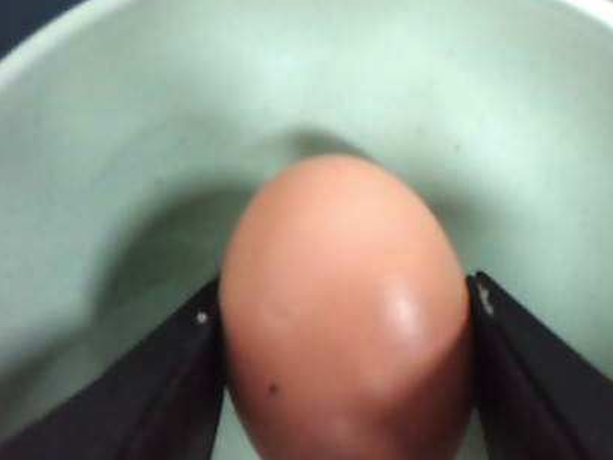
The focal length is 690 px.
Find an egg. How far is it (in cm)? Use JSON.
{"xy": [344, 300], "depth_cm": 9.7}
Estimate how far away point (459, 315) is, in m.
0.106
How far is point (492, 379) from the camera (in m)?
0.103
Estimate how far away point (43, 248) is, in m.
0.112
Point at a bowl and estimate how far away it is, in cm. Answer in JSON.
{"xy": [589, 174], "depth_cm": 12.6}
